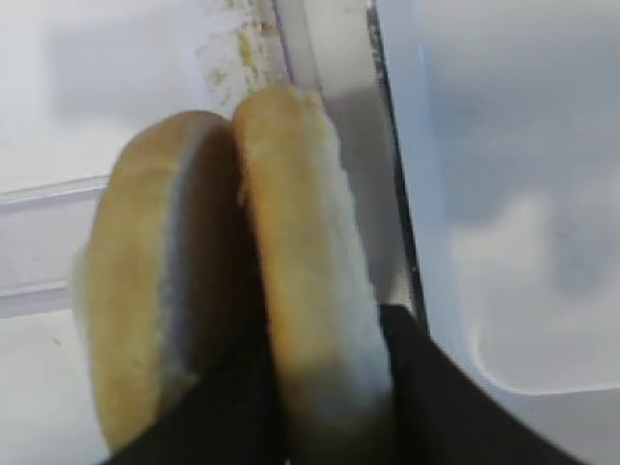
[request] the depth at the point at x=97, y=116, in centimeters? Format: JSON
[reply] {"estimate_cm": 17.5}
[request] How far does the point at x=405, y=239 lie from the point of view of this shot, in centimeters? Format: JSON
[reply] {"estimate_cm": 17.7}
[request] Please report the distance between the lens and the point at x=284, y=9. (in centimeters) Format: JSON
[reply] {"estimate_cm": 15.9}
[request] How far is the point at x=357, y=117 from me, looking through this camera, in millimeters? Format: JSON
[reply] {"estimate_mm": 166}
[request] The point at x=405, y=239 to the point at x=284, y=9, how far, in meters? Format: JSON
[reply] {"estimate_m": 0.068}
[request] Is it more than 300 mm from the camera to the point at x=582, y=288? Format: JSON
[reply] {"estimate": false}
